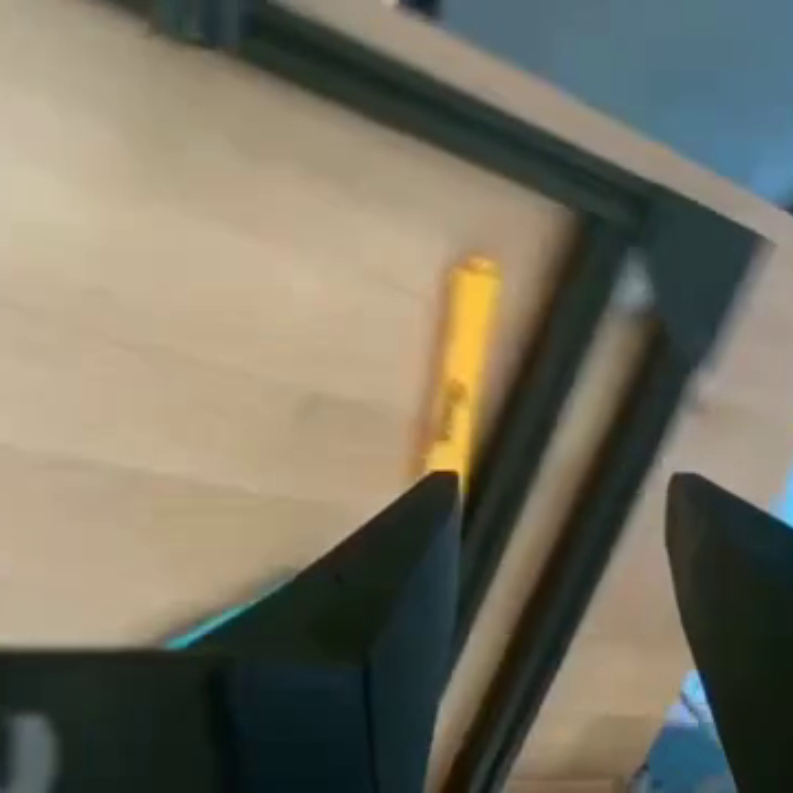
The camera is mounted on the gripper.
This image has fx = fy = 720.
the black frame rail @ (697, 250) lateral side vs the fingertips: right
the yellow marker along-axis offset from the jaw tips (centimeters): 17.7
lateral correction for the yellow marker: left
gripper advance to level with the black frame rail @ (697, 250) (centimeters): 19.9
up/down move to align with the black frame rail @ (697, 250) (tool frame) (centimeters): 0.9 up
